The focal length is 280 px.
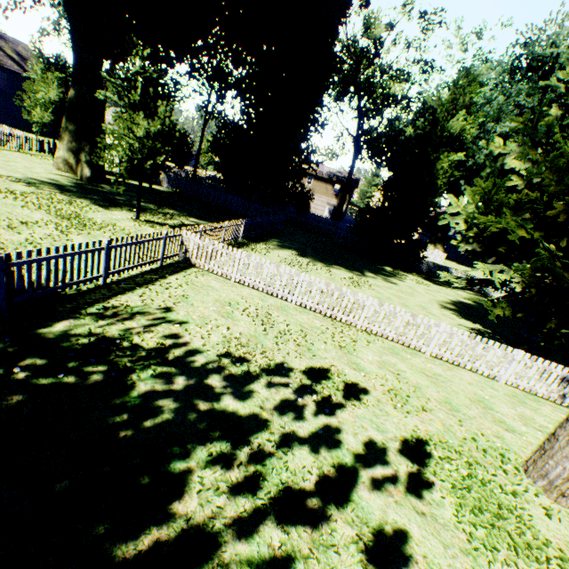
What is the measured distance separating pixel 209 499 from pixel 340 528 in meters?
1.86

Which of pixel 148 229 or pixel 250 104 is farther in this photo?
pixel 250 104

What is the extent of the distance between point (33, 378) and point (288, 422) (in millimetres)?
4406

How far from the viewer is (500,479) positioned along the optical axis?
5.61 m

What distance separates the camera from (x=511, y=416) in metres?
7.88

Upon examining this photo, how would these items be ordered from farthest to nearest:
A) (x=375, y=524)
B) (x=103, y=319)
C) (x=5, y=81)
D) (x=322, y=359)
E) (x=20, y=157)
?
(x=5, y=81)
(x=20, y=157)
(x=322, y=359)
(x=103, y=319)
(x=375, y=524)

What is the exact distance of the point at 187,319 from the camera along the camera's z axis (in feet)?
25.1

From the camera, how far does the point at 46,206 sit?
1285 centimetres

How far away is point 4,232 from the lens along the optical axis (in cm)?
928

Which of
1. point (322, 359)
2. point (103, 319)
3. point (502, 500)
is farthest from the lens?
point (322, 359)

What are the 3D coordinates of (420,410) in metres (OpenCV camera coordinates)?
(3.30, 3.07, 6.93)

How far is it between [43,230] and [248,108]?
23.5m

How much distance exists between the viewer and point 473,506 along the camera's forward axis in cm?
482

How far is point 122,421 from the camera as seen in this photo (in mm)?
4441

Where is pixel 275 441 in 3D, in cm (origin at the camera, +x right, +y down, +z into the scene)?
(-16, 269, 487)

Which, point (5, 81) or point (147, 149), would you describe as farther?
point (5, 81)

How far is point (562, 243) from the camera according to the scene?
33.0 ft

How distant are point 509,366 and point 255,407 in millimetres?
8874

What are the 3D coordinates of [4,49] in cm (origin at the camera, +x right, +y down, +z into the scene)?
(-3704, -3115, 3769)

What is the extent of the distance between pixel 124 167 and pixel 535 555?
17.1m

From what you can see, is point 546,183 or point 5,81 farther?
point 5,81

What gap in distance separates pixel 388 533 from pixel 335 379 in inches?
129

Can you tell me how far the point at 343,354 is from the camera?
8359 millimetres
